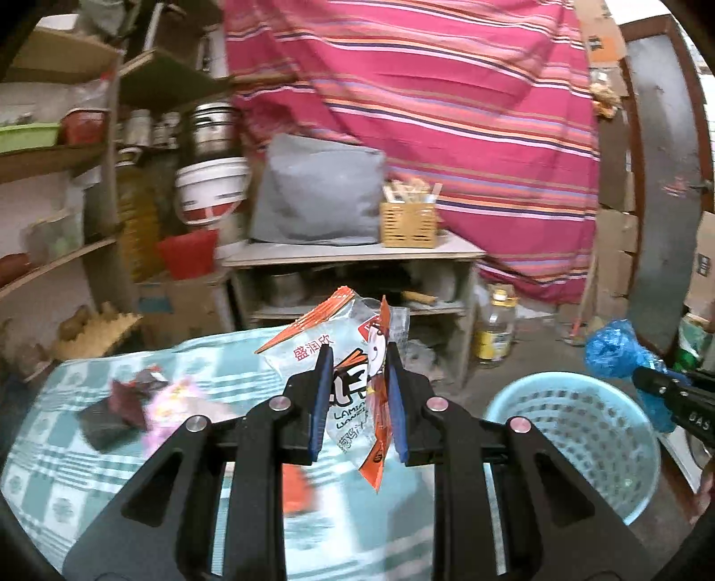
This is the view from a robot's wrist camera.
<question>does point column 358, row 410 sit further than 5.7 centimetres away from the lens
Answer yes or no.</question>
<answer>Yes</answer>
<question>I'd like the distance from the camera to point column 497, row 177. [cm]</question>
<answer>Estimated at 100.2 centimetres.</answer>
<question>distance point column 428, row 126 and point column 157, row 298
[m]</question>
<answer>1.151 metres</answer>
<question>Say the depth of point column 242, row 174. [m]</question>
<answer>About 0.923 metres.</answer>
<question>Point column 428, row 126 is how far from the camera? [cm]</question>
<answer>Around 94.4 centimetres.</answer>
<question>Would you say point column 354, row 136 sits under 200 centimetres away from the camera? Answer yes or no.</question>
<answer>Yes</answer>
